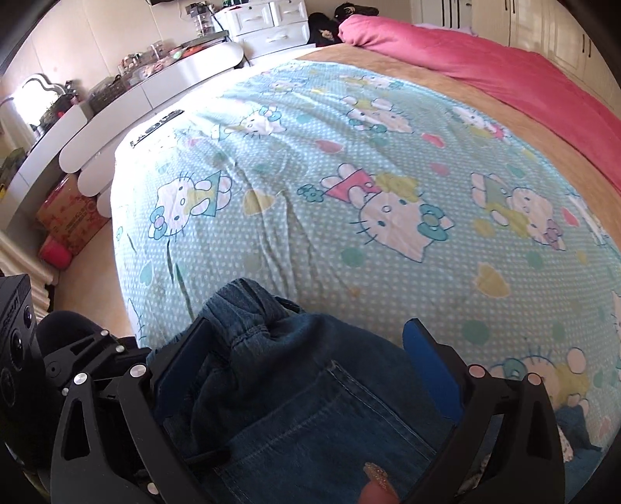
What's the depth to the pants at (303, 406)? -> roughly 93 millimetres
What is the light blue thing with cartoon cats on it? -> It is a bed sheet.
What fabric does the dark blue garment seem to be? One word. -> Denim
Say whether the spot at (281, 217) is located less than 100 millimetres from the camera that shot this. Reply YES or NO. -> NO
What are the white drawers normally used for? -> Storing belongings
